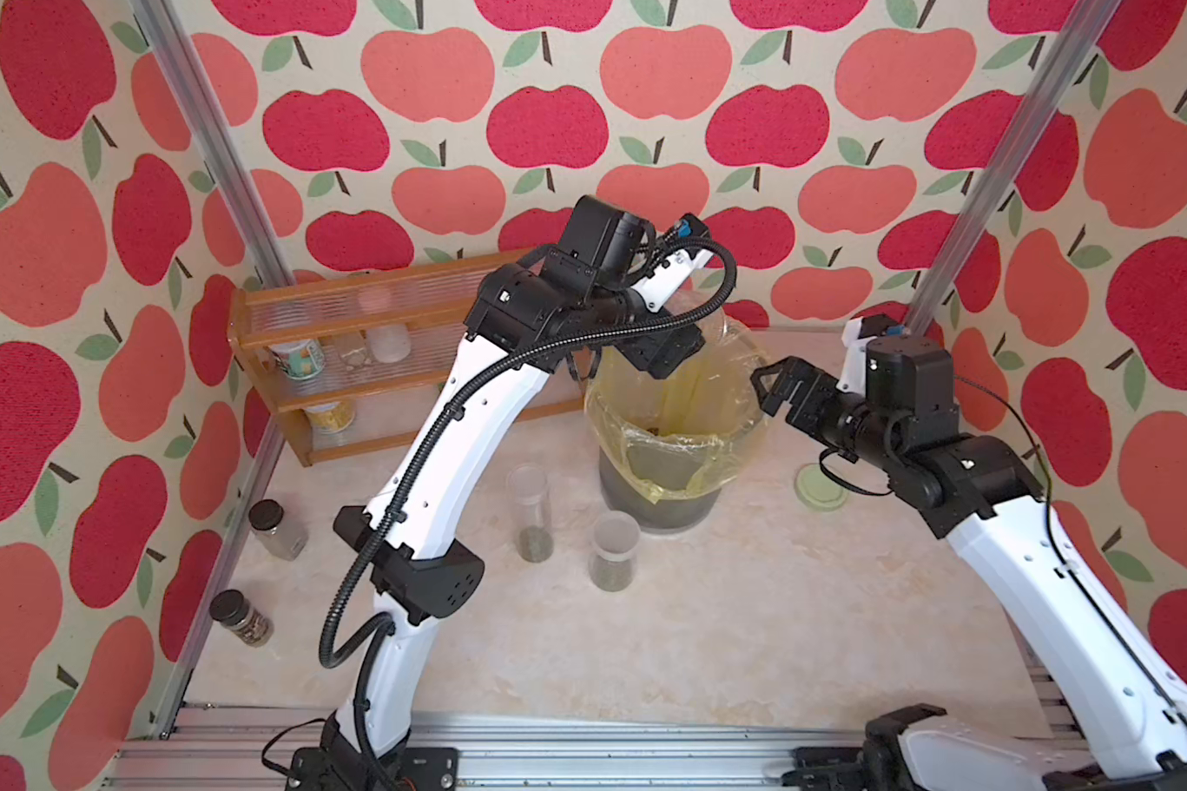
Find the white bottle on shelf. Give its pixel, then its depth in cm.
(388, 339), 96.7 cm
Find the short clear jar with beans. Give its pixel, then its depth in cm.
(615, 552), 82.7 cm
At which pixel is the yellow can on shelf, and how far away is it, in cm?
(330, 423), 104.4 cm
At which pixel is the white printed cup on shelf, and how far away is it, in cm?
(300, 360), 93.0 cm
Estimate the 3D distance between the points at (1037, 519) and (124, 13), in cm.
111.9
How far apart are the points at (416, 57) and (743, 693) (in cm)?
96.3
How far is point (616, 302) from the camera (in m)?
0.580
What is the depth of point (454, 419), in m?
0.493
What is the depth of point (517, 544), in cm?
92.9
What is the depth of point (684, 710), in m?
0.806
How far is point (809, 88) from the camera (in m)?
0.929
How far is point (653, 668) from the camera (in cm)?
84.3
